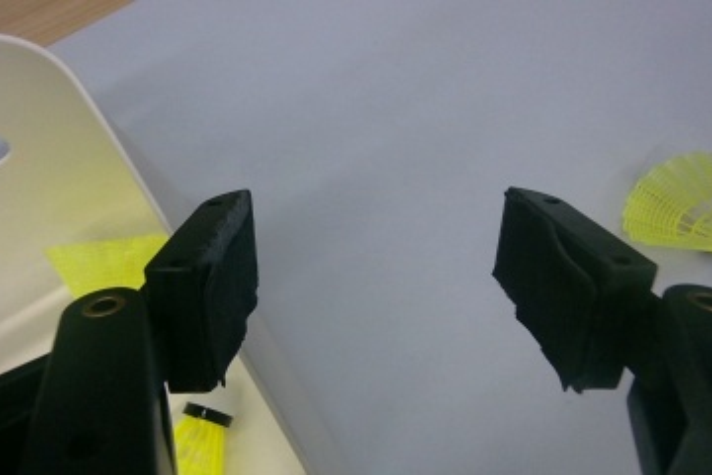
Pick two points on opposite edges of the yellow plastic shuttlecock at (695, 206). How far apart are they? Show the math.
Physical size ≈ 5.9 cm
Edge pixels: (688, 247), (705, 154)
Size in the image = √((705 − 688)² + (247 − 154)²) = 95 px
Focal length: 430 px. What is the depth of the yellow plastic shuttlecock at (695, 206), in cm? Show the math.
Depth = focal length × physical size / size in the image = 430 × 5.9 / 95 = 26.7 cm
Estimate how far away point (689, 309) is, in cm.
6.7
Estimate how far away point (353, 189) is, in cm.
28.6
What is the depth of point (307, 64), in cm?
30.4
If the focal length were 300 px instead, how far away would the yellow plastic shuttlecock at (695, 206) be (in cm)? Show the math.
Depth = focal length × physical size / size in the image = 300 × 5.9 / 95 = 18.6 cm
